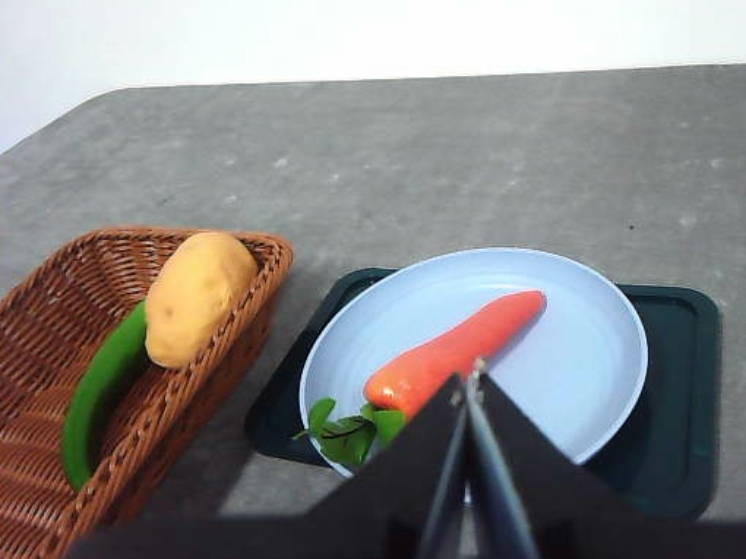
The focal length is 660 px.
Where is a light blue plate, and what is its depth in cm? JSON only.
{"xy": [571, 373], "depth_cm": 38.4}
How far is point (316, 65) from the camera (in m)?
0.849
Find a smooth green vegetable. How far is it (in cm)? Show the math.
Pixel: (120, 360)
Opposite edges: (64, 472), (144, 307)
Span in pixels = sqrt((144 - 64)^2 + (472 - 307)^2) = 183 px
True span ≈ 11.1 cm
Depth = focal length * true span / span in pixels = 660 * 11.1 / 183 = 40.0 cm
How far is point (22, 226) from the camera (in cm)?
67.6
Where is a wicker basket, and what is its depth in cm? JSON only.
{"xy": [49, 327], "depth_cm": 46.6}
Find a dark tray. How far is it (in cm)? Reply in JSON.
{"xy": [658, 461], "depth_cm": 33.4}
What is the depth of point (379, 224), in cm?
56.4
